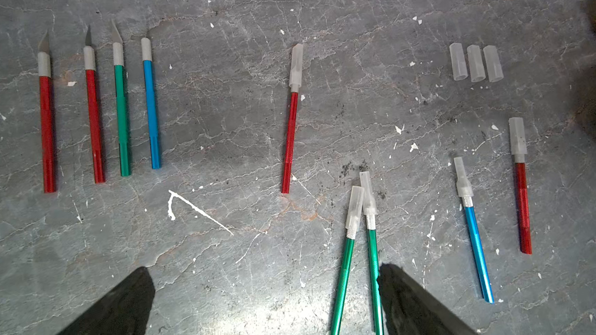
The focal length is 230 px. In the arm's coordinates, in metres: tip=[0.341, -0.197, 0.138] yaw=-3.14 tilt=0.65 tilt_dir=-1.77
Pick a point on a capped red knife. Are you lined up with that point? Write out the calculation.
Capped red knife: at (291, 134)
Spot straight below the gripper: (246, 234)
Offset right in the picture: about 0.041 m
Offset up in the picture: about 0.088 m
Picture right, in the arm's axes = (cos(yaw), sin(yaw)) = (cos(-3.14), sin(-3.14)) = (-1.000, -0.002)
Picture up, in the arm's axes = (-sin(yaw), cos(yaw)) = (0.002, -1.000)
Move = offset right * picture right + offset up * picture up = 0.041 * (-1.000, -0.002) + 0.088 * (0.002, -1.000) = (-0.041, -0.088) m
New position = tip + move = (0.341, -0.197) + (-0.041, -0.088) = (0.300, -0.285) m
Length of the move = sqrt((-0.041)^2 + (-0.088)^2) = 0.097 m
Lined up (within 0.02 m)? 0.097 >= 0.02, so no
